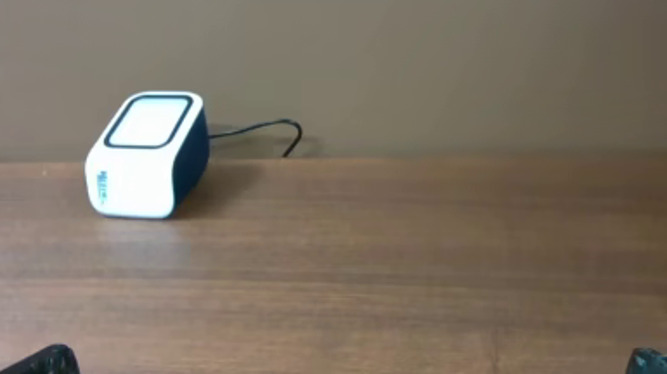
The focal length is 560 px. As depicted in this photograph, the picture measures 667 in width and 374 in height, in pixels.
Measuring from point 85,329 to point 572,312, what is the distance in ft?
1.120

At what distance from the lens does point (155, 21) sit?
0.612 metres

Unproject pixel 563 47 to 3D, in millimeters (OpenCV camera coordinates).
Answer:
(244, -148, 580)

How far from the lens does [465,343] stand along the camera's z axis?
0.369 meters

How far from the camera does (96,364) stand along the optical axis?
37.4 centimetres

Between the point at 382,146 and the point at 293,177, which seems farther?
the point at 382,146

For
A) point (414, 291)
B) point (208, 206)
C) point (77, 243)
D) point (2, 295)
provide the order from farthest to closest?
1. point (208, 206)
2. point (77, 243)
3. point (2, 295)
4. point (414, 291)

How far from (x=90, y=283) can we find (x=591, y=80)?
20.74 inches

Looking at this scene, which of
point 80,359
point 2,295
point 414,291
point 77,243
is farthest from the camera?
point 77,243

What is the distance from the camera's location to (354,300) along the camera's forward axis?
416mm

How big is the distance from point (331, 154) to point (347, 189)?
3.72 inches

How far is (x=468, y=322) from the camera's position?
0.386 metres

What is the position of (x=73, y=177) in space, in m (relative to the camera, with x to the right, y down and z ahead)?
(-0.292, -0.011, 0.642)

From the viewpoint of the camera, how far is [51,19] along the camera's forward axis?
622 millimetres

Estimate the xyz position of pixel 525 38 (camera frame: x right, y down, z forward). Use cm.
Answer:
(20.3, -15.6, 57.9)

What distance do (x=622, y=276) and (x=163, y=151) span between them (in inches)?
15.89

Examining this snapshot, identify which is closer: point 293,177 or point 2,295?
point 2,295

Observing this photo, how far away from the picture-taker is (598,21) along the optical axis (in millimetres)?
565

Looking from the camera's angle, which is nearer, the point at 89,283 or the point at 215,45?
the point at 89,283

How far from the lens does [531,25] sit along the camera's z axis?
573mm

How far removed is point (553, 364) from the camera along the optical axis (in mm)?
347

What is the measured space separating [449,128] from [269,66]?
21.3 cm

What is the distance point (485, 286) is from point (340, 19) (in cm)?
32.2
